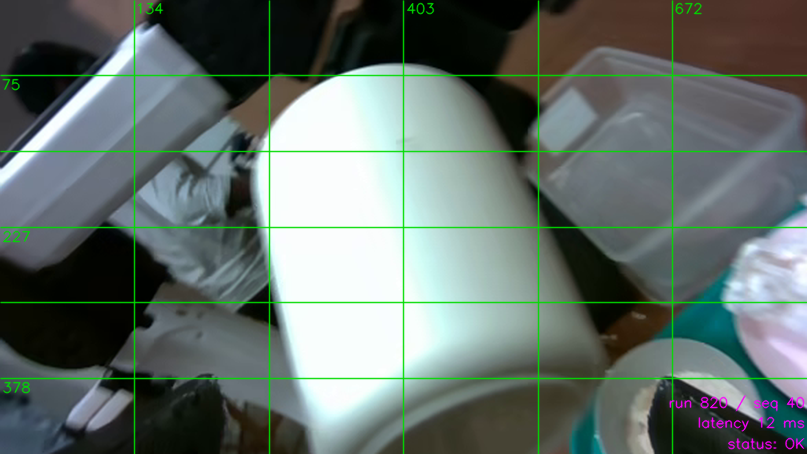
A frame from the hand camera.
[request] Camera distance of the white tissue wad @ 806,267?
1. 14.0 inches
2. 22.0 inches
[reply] 1. 14.0 inches
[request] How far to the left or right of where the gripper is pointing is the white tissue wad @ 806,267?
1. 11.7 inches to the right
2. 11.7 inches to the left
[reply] 1. 11.7 inches to the right
